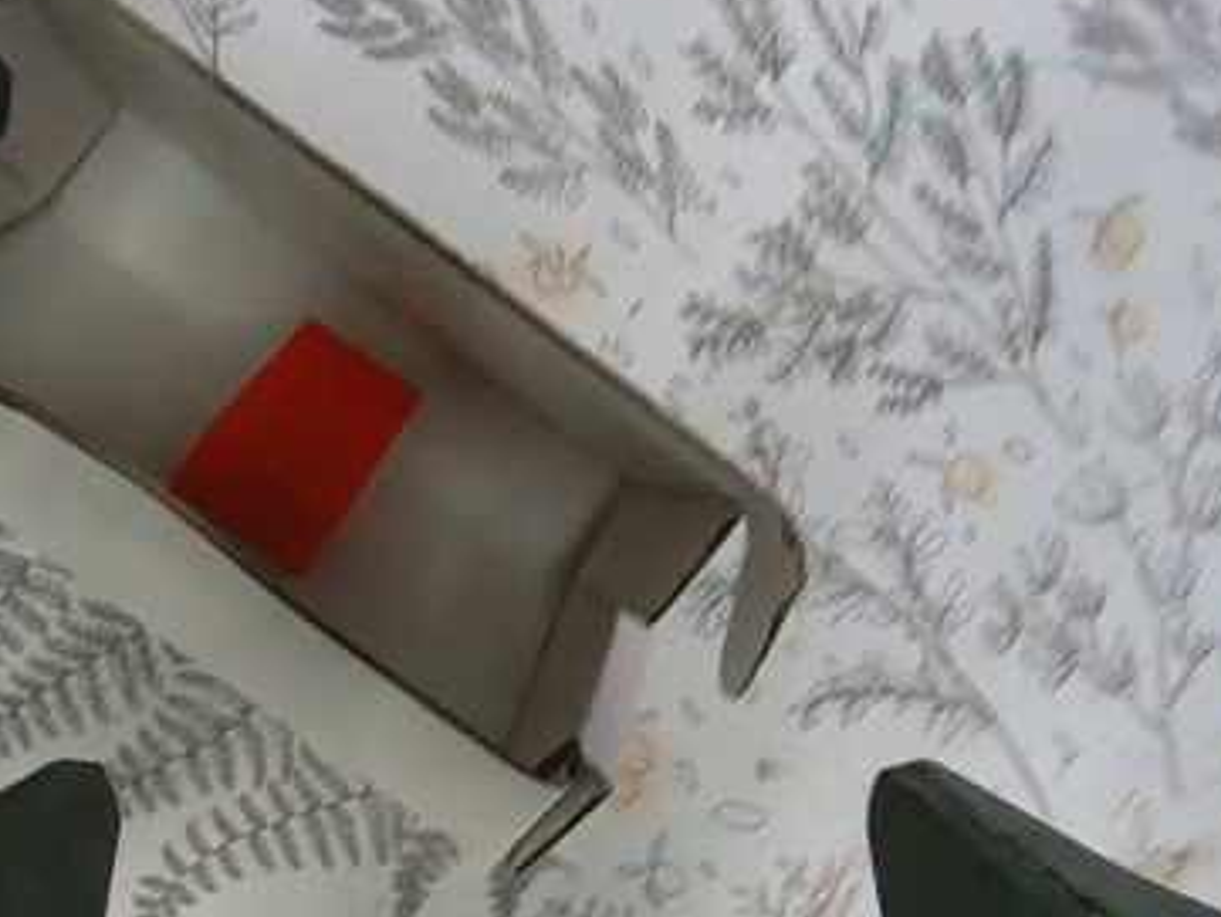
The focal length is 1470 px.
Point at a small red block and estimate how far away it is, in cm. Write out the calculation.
Position in the image: (289, 451)
Opposite edges: (233, 399), (363, 490)
Apparent size = √((363 − 233)² + (490 − 399)²) = 159 px
Physical size ≈ 2.5 cm
Distance = focal length × physical size / apparent size = 1470 × 2.5 / 159 = 23.1 cm
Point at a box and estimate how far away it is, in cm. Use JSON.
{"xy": [150, 231], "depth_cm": 26.1}
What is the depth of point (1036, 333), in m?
0.311
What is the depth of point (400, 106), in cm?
27.9
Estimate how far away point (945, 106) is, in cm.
31.1
